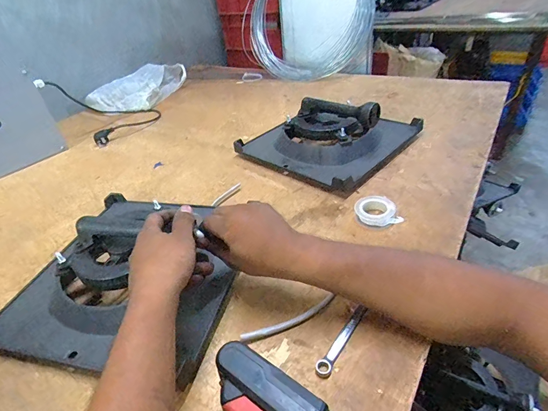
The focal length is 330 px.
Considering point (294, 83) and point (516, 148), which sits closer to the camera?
point (294, 83)

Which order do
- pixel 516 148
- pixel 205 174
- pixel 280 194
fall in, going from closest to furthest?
1. pixel 280 194
2. pixel 205 174
3. pixel 516 148

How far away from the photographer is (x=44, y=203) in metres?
0.696

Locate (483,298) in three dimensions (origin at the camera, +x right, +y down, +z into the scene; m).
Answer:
(0.197, 0.088, 0.314)

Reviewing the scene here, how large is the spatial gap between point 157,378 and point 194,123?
0.822 meters

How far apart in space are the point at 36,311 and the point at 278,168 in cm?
45.4

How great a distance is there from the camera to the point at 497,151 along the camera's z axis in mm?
2044

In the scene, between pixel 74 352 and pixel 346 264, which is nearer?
pixel 346 264

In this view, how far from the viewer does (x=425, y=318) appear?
1.085ft

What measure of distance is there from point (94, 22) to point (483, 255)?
1.845 m

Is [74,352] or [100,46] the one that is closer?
[74,352]

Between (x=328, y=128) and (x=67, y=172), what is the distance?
2.028 feet

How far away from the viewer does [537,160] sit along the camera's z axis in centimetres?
200.3

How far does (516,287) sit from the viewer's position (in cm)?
31.7

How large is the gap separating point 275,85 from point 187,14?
61.2 cm

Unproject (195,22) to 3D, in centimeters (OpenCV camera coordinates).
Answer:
(-34.5, -80.4, 147.0)

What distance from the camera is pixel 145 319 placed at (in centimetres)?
26.8

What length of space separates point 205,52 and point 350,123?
3.712 ft

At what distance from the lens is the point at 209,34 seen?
5.010 ft

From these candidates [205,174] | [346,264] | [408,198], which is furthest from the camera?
[205,174]

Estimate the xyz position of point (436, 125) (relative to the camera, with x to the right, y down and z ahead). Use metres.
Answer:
(0.368, -0.182, 0.756)

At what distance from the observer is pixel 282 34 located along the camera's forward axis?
4.274ft

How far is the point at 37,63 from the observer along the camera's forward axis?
3.606 feet
